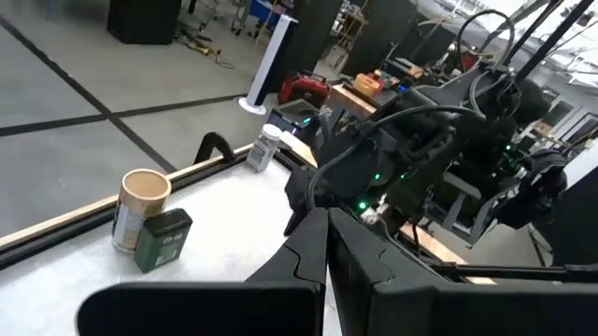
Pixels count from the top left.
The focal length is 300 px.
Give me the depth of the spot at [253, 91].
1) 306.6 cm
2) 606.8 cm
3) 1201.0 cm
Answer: 1) 306.6 cm
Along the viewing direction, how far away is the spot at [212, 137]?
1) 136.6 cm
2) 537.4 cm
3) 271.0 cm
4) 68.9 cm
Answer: 4) 68.9 cm
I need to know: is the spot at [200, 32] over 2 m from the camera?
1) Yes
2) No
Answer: 1) Yes
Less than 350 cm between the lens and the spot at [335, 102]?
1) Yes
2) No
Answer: 1) Yes
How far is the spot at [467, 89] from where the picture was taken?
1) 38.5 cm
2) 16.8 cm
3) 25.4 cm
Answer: 1) 38.5 cm
